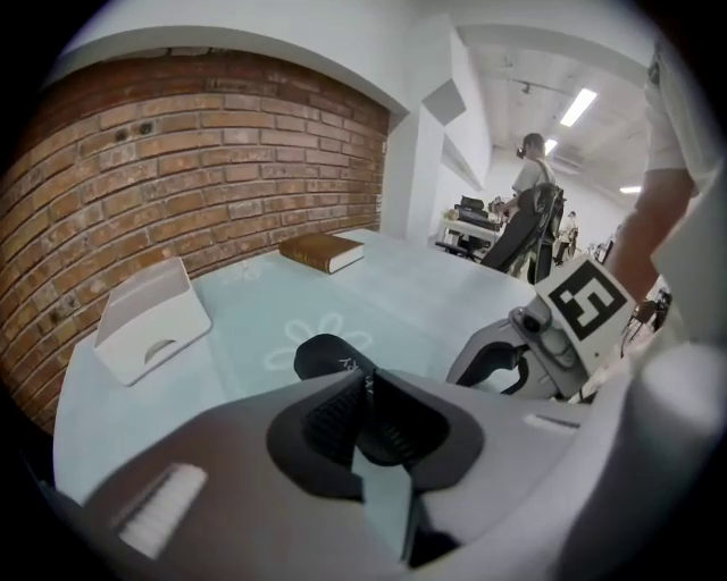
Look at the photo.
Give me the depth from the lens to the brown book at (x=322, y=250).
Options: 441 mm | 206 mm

441 mm

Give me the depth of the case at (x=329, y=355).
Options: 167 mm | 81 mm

167 mm

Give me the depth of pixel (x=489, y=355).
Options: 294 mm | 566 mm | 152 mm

152 mm

